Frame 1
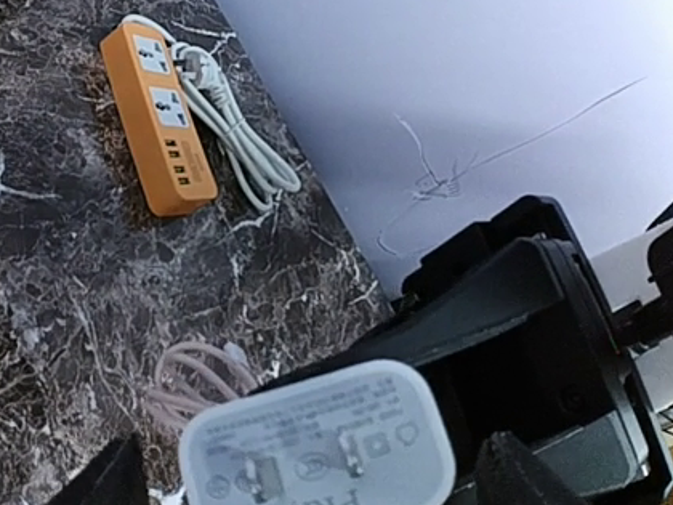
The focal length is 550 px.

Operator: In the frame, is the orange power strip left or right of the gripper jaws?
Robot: left
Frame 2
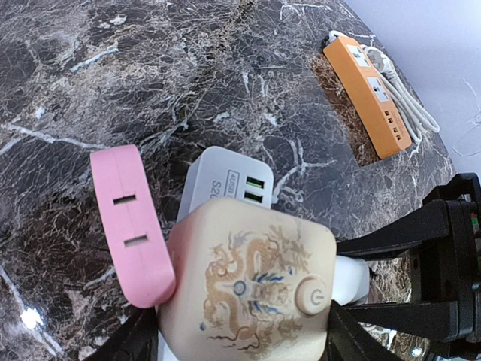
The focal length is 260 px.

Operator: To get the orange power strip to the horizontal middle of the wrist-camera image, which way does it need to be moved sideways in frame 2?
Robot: left
